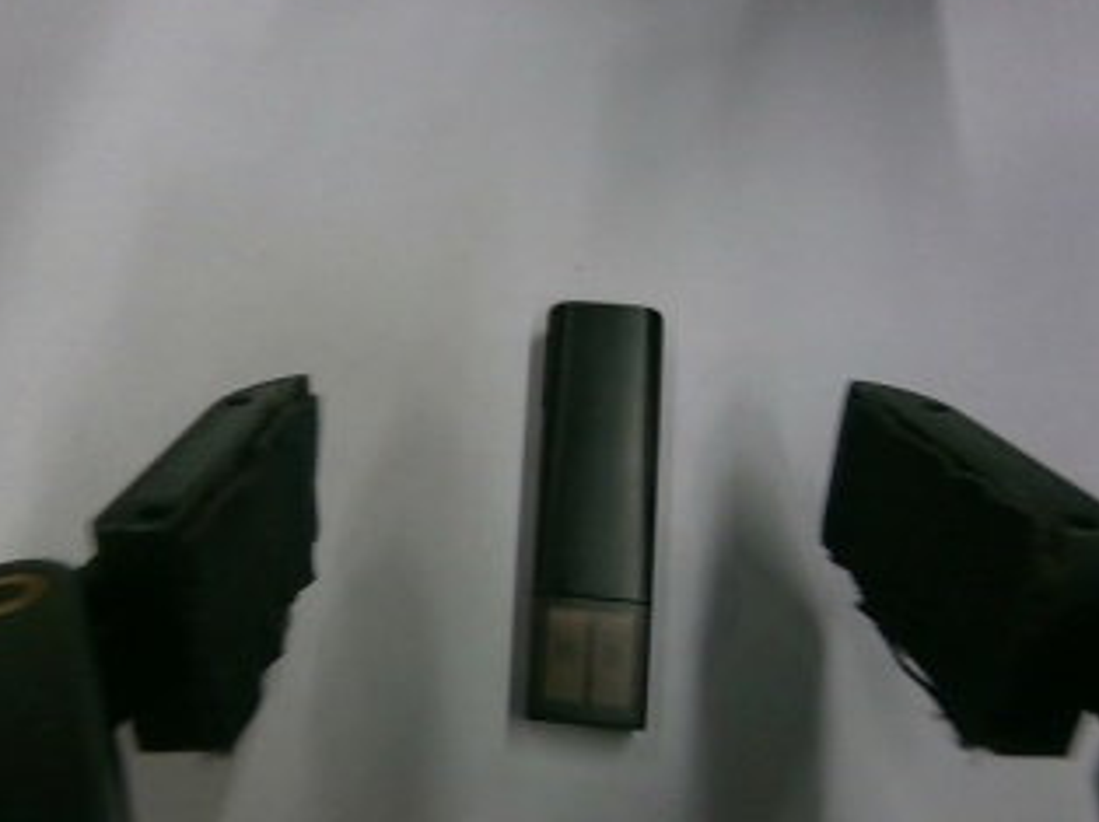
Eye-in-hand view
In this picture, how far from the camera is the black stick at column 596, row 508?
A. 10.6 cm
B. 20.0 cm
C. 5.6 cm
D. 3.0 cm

A

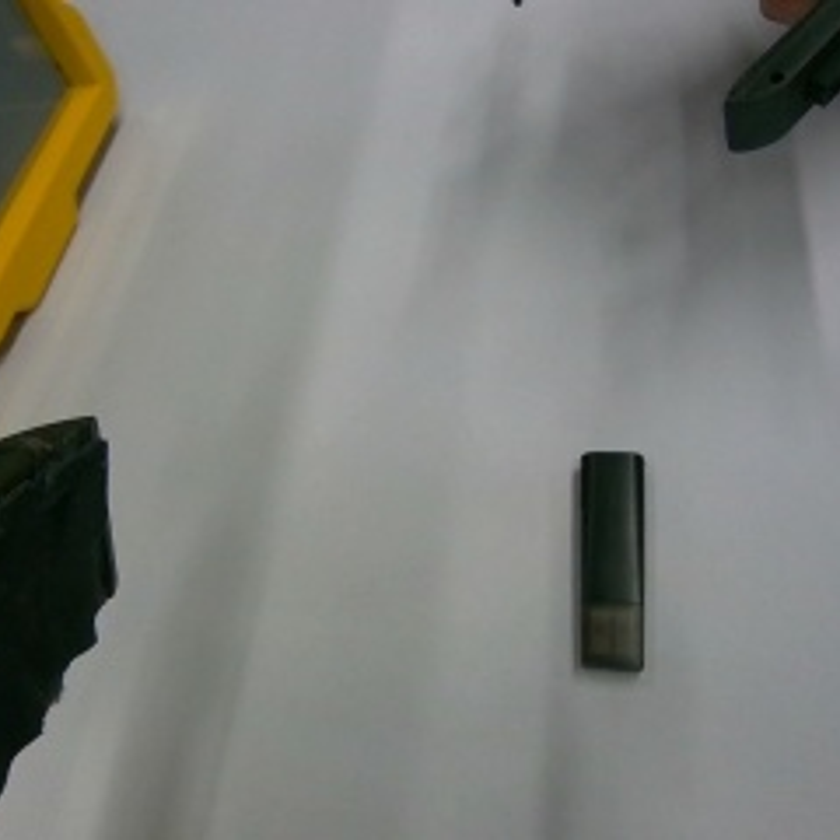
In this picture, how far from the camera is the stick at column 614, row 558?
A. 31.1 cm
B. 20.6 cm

B

